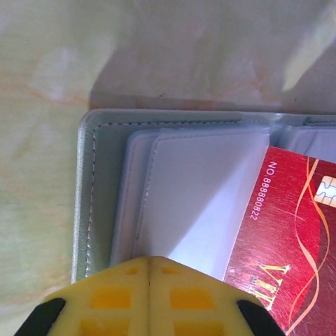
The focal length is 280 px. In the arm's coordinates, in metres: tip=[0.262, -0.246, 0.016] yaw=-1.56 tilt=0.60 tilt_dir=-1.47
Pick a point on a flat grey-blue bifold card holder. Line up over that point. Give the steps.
Flat grey-blue bifold card holder: pixel (85, 196)
Where the gripper would land: (149, 253)
Offset right in the picture ≈ -0.019 m
Offset up in the picture ≈ 0.027 m
Picture right, in the arm's axes = (cos(yaw), sin(yaw)) = (cos(-1.56), sin(-1.56)) = (0.011, -1.000)
Picture up, in the arm's axes = (-sin(yaw), cos(yaw)) = (1.000, 0.011)
Move = offset right × picture right + offset up × picture up = -0.019 × (0.011, -1.000) + 0.027 × (1.000, 0.011) = (0.027, 0.019) m
Target = tip + move = (0.262, -0.246) + (0.027, 0.019) = (0.289, -0.227) m
Distance to move = √(0.027² + 0.019²) = 0.033 m
Lined up before the move (within 0.02 m)? 0.033 ≥ 0.02, so no
